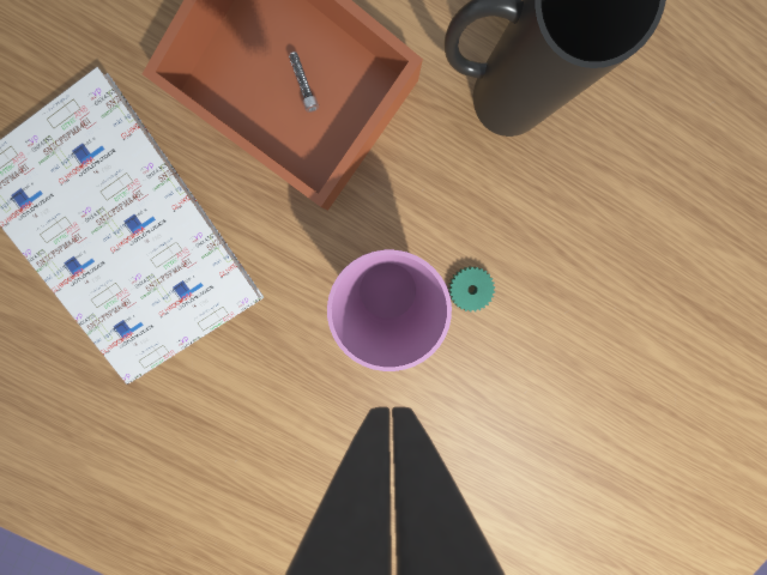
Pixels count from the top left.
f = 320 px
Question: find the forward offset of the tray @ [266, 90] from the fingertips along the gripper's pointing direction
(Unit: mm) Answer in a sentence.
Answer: The forward distance from the fingertips along the approach axis to the tray @ [266, 90] is 191 millimeters.

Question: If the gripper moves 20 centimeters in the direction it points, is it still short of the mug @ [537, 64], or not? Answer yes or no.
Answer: no

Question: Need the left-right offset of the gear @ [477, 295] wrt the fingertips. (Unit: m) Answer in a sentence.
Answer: Measured left/right from the fingertips, the gear @ [477, 295] sits 0.081 meters to the right.

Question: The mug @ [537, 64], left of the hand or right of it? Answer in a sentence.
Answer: To grasp the mug @ [537, 64], the jaws have to slide right.

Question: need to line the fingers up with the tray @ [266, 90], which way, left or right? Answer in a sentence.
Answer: To bring the tool in line with the tray @ [266, 90], nudge it left.

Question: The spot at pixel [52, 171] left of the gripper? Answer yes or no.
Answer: yes

